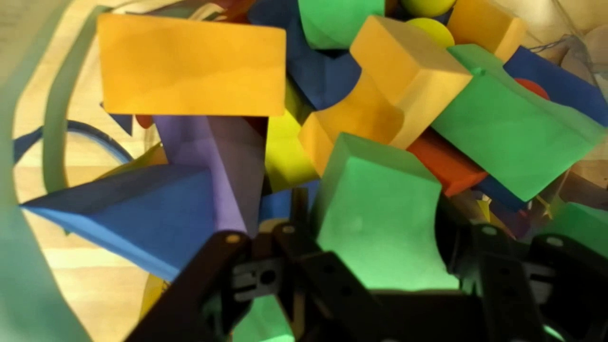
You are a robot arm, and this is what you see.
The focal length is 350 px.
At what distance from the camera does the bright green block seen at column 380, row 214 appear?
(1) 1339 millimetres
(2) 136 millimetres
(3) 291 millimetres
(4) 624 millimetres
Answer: (2) 136 millimetres
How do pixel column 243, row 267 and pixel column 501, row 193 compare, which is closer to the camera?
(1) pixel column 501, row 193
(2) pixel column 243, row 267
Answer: (2) pixel column 243, row 267
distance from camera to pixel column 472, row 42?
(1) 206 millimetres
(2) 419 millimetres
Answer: (1) 206 millimetres
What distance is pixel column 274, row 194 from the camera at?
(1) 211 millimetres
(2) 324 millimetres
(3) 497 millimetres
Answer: (1) 211 millimetres
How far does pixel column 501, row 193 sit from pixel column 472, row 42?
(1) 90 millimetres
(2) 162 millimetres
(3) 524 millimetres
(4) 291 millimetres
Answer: (1) 90 millimetres
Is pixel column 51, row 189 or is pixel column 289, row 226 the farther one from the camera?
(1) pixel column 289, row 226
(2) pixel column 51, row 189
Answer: (2) pixel column 51, row 189
